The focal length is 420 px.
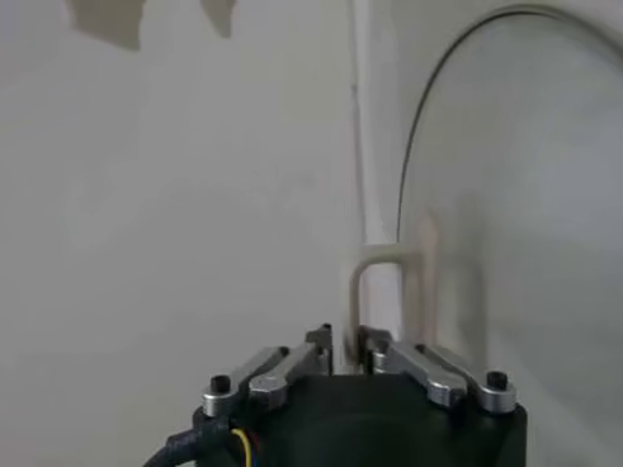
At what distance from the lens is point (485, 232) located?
213 mm

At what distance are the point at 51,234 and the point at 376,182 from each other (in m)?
0.401

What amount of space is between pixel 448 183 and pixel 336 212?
295 millimetres

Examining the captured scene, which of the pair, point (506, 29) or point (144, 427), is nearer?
point (506, 29)

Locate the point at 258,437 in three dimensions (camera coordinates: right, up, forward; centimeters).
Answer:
(-1.8, -6.7, 13.8)

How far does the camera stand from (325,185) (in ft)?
1.767

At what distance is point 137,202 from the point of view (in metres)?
0.524

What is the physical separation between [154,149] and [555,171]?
46.6 cm

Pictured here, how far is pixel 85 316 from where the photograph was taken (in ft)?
1.776

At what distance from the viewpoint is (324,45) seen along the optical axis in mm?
512

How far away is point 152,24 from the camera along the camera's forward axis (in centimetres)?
49.4

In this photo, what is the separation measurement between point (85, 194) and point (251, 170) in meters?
0.205

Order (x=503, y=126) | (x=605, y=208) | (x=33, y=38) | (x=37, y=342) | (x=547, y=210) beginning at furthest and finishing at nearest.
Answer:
(x=37, y=342), (x=33, y=38), (x=503, y=126), (x=547, y=210), (x=605, y=208)

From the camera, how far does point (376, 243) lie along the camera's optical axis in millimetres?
483

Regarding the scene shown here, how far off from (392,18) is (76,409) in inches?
23.70

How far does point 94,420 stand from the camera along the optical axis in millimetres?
565

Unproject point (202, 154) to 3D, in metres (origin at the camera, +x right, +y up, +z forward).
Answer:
(-0.134, 0.098, 0.521)

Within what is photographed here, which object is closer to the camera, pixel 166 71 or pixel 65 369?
pixel 166 71

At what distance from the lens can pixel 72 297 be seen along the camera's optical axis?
53.6 centimetres

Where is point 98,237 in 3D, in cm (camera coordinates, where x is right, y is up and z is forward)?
(-26.6, -0.6, 52.7)

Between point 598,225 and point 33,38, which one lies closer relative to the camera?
point 598,225

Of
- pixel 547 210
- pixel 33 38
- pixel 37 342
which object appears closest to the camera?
pixel 547 210

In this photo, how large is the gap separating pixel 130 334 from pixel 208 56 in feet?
1.196
